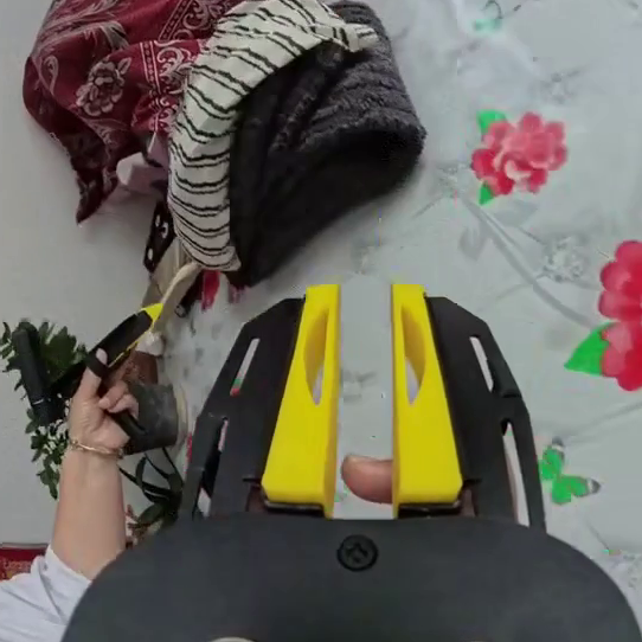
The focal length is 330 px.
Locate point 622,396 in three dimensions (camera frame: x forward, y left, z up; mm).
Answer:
(126, -155, -43)

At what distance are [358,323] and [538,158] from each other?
20.1 centimetres

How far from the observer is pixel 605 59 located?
0.125m

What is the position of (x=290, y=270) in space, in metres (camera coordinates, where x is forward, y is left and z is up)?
(0.400, 0.037, 0.061)

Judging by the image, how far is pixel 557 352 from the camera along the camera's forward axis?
0.158 metres

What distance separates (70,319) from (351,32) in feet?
3.428

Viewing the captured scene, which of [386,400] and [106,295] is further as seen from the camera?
[106,295]

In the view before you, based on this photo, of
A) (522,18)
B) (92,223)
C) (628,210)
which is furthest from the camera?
(92,223)

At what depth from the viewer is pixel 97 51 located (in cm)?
47.0

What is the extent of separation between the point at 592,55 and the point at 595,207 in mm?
122

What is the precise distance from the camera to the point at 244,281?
42.5 cm

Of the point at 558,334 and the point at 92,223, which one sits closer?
the point at 558,334

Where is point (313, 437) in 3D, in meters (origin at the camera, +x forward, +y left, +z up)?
(0.072, 0.002, -0.026)

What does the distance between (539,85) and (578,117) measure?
47 millimetres

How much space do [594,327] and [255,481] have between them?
0.184m

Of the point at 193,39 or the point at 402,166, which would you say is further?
the point at 193,39

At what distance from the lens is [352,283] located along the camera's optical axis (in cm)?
31.1

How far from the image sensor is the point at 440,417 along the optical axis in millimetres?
72

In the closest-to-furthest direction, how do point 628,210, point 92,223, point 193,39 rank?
point 628,210 < point 193,39 < point 92,223

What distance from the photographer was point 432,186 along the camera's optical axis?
0.243 m

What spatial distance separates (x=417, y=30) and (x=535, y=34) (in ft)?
0.477

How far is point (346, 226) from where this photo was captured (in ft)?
1.067

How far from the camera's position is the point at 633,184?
0.123 m
